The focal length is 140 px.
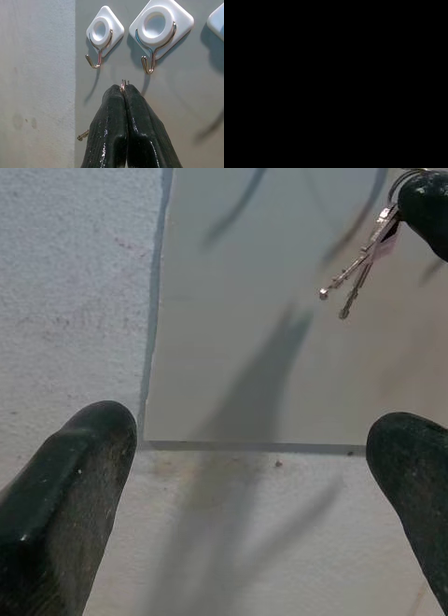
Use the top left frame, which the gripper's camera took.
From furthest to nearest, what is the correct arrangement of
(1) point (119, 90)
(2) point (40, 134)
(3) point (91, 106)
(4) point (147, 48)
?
1. (2) point (40, 134)
2. (3) point (91, 106)
3. (4) point (147, 48)
4. (1) point (119, 90)

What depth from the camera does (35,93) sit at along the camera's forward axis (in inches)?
10.86

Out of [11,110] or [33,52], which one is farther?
[11,110]

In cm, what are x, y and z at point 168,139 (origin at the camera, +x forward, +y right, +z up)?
(6.1, 2.4, -2.5)

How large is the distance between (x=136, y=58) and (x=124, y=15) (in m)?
0.043

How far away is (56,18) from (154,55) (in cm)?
17.2

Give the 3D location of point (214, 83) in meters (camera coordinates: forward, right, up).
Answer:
(0.096, 0.069, -0.001)

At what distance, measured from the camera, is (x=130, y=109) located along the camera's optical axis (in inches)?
2.71

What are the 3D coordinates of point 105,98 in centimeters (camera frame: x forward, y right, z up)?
(7.8, -0.4, -0.9)

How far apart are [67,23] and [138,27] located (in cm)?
12.2

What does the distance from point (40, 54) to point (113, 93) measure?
227 millimetres

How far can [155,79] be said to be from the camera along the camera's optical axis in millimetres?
122

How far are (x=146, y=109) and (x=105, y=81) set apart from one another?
97 mm

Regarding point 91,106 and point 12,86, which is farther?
point 12,86

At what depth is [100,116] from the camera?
0.215 ft

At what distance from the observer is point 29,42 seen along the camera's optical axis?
278 millimetres

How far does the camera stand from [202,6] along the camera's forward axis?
0.094 m

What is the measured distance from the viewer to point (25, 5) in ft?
0.928

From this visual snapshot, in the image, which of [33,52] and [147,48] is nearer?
[147,48]

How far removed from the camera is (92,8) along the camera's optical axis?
0.162 metres

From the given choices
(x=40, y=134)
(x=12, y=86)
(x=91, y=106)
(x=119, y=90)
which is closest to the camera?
(x=119, y=90)

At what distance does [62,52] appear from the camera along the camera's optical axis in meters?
0.212

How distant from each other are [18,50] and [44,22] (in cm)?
13.5
